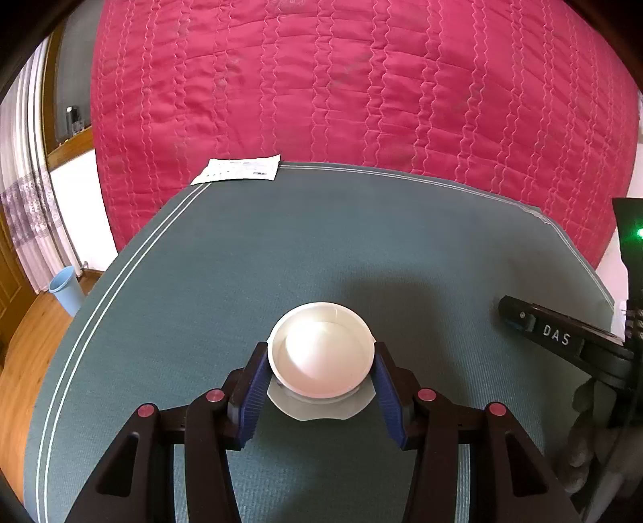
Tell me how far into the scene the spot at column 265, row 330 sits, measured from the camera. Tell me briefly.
Close to 16.4 centimetres.

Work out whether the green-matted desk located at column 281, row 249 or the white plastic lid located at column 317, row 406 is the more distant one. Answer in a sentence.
The green-matted desk is further away.

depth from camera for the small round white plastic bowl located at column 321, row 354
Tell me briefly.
About 11.2 centimetres from the camera.

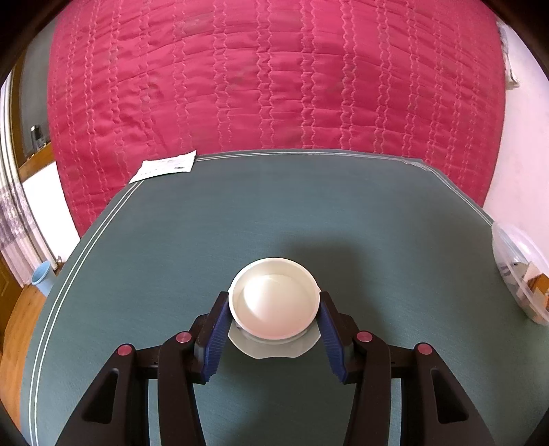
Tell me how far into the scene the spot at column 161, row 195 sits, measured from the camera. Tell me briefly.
Close to 31.2 centimetres.

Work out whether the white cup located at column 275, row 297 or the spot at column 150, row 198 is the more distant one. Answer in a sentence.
The spot at column 150, row 198 is further away.

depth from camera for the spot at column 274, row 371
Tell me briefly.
About 12.2 centimetres from the camera.

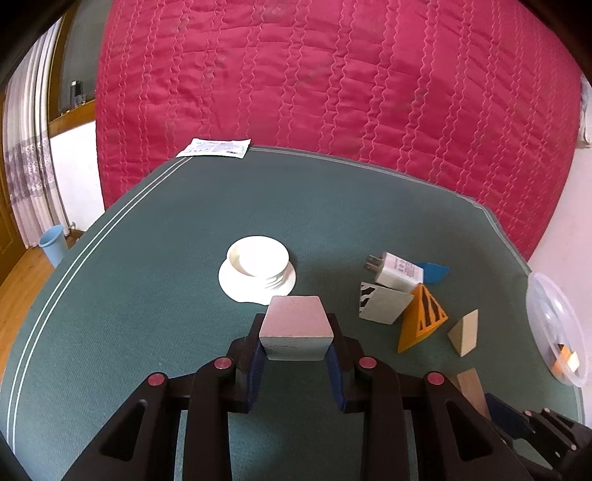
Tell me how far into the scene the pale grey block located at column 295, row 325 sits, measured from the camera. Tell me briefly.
Close to 9.7 centimetres.

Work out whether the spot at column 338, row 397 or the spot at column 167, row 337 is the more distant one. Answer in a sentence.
The spot at column 167, row 337 is further away.

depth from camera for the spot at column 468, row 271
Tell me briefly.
About 24.8 centimetres from the camera.

